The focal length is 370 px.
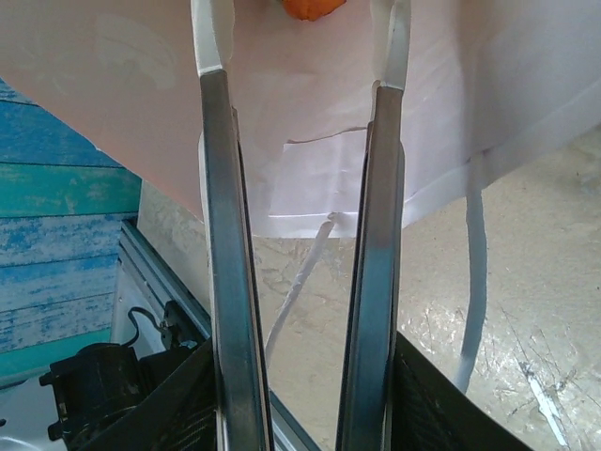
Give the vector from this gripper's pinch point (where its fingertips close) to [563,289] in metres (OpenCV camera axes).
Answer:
(0.121, -0.002, 0.074)

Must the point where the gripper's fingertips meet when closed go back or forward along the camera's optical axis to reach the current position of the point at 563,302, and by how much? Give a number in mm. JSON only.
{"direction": "forward", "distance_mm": 74}

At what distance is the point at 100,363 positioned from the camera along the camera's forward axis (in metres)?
0.342

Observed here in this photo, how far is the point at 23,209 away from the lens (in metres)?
0.523

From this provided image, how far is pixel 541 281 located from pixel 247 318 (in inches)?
6.37

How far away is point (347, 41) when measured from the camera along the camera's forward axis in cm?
23.4

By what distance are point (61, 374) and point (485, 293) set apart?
0.356m

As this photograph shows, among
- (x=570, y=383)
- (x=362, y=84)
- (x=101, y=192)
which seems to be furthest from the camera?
(x=101, y=192)

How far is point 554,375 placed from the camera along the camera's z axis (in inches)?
6.86

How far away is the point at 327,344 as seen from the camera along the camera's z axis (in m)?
0.285

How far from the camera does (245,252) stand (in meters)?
0.081

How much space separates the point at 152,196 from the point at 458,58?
0.445 metres

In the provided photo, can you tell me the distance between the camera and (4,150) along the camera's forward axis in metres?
0.479

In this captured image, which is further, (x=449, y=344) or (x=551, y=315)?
(x=449, y=344)

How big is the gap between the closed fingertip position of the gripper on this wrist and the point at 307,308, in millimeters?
206

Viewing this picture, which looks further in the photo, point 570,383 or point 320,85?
point 320,85

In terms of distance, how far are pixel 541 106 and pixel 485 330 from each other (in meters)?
0.115

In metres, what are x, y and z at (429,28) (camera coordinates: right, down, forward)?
(0.070, -0.106, 0.199)

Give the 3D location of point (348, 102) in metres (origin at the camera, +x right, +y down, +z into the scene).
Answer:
(0.031, -0.078, 0.238)

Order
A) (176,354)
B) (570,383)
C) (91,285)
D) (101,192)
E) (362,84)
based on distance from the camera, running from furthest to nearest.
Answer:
(91,285) > (101,192) > (176,354) > (362,84) > (570,383)

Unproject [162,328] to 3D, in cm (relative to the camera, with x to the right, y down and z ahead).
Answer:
(-18.1, 13.8, 48.3)

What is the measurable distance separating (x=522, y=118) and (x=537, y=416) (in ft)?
0.480

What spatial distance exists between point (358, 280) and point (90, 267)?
2.178 ft

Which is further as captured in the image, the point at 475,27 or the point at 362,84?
the point at 362,84

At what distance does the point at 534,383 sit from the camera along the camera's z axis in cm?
18.0

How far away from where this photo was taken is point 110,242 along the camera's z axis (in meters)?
0.632

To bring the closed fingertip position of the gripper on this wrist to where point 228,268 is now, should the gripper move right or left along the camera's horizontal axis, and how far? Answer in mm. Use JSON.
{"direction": "left", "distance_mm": 17}
